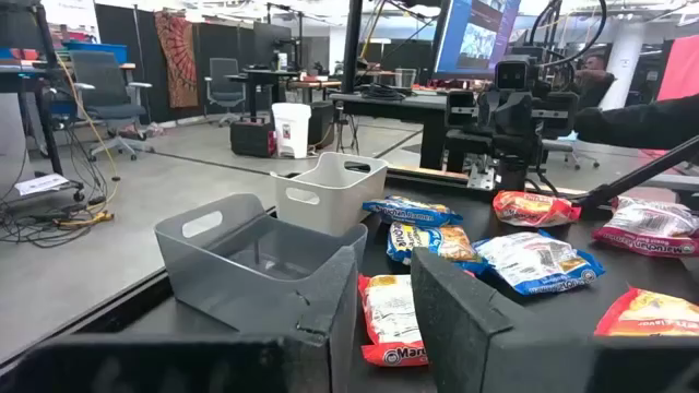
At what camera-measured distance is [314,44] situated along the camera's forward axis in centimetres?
529.4

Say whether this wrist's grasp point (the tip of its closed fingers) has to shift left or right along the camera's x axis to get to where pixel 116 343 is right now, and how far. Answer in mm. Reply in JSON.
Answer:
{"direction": "left", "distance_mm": 34}

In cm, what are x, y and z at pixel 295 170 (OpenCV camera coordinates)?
(-62.4, -32.2, 386.9)

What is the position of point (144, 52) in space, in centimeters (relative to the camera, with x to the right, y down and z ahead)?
(-299.3, -212.4, 504.4)

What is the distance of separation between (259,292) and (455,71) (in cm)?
100.0

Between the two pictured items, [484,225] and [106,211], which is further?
[106,211]

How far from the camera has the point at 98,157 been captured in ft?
12.960

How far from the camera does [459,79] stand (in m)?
1.121

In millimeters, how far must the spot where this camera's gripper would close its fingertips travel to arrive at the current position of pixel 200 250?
258

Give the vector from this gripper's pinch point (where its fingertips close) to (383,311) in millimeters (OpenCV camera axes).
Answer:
(19, 85, 221)

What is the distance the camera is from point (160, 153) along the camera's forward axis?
4.329 metres

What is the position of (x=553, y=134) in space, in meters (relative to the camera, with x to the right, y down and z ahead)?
(0.299, -0.098, 0.523)

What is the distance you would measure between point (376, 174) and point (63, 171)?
3.892m

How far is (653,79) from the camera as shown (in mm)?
4592

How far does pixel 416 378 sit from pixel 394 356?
27mm

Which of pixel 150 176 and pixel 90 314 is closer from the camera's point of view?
pixel 90 314

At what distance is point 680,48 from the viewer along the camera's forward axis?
4.153 meters

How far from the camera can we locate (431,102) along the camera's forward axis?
3.817 feet

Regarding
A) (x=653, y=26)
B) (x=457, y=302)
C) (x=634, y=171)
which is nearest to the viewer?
(x=457, y=302)

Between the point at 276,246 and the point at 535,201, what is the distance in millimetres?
436

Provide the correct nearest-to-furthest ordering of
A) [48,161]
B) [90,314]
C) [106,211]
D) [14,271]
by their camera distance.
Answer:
[90,314] → [14,271] → [106,211] → [48,161]

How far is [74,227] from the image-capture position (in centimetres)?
240.0

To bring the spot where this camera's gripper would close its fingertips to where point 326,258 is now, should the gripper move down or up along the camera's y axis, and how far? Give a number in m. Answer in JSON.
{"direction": "down", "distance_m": 0.049}

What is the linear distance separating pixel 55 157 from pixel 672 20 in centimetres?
685.2

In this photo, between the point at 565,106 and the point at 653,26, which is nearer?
the point at 565,106

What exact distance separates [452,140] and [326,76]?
14.274 ft

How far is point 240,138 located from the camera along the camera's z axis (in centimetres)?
437.2
